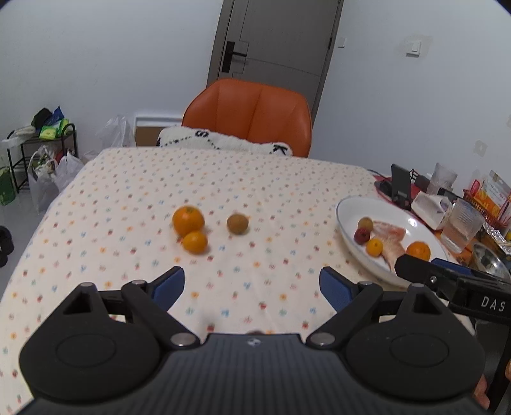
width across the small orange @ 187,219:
3.6 centimetres
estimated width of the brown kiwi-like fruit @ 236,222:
2.7 centimetres
